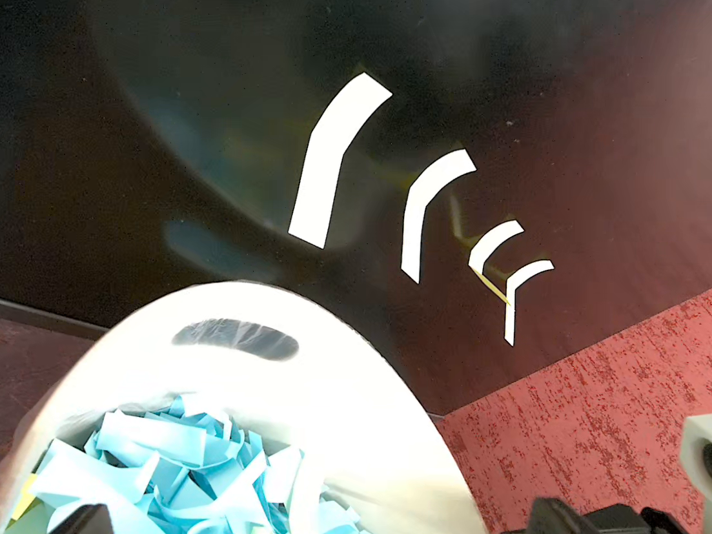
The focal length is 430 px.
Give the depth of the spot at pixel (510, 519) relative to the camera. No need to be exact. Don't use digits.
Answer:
eight hundred twelve millimetres
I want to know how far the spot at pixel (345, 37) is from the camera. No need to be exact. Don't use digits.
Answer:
one hundred sixty-six millimetres
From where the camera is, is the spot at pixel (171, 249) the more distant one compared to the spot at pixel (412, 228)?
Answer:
no
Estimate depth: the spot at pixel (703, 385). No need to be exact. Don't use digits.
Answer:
seven hundred five millimetres
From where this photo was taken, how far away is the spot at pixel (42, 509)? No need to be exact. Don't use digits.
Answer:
one hundred eighty-nine millimetres
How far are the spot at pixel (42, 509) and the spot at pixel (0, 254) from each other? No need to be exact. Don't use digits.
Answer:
one hundred thirteen millimetres
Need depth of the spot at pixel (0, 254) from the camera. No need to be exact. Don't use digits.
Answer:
one hundred ninety millimetres
